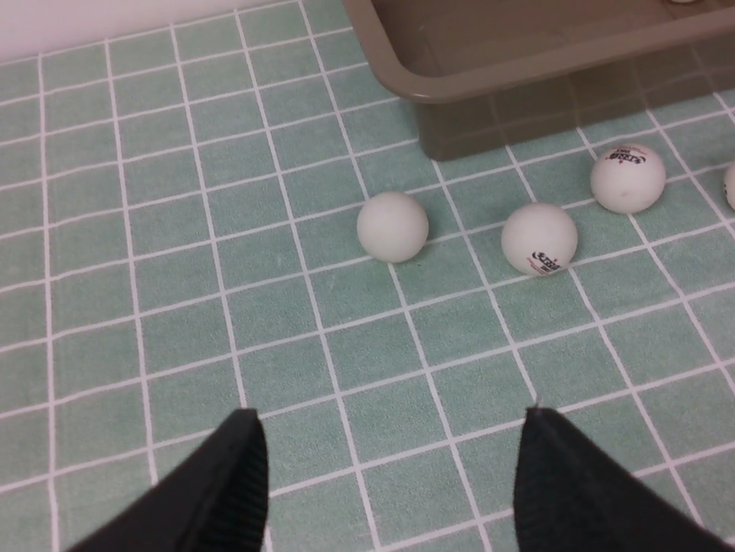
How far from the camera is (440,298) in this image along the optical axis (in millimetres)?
384

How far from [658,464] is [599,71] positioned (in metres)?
0.206

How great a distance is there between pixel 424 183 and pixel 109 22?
0.265 m

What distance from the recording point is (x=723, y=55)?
400mm

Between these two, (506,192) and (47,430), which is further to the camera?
(506,192)

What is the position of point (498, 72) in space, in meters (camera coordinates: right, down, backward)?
(0.065, -0.101, -0.346)

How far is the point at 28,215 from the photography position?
0.430 meters

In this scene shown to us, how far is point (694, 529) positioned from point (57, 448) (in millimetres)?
337

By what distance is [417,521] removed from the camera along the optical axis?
32.1cm

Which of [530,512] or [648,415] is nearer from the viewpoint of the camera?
[530,512]

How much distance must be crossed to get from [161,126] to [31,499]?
9.66 inches

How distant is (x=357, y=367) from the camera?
0.364 metres

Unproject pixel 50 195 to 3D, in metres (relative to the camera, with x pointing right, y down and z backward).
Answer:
(-0.198, -0.050, -0.438)

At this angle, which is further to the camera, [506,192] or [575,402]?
[506,192]

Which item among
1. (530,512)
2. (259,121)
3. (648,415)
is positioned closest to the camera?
(530,512)

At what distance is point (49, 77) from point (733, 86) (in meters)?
0.466

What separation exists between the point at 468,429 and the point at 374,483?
5.3 cm

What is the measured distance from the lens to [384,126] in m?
0.455

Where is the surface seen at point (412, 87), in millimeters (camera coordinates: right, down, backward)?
(22, -93, -344)

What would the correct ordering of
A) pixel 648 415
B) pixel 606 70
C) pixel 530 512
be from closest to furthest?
pixel 530 512 → pixel 648 415 → pixel 606 70

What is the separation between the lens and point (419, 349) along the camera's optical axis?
1.205 feet

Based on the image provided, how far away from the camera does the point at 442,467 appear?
13.14 inches

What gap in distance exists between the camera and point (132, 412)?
357 mm
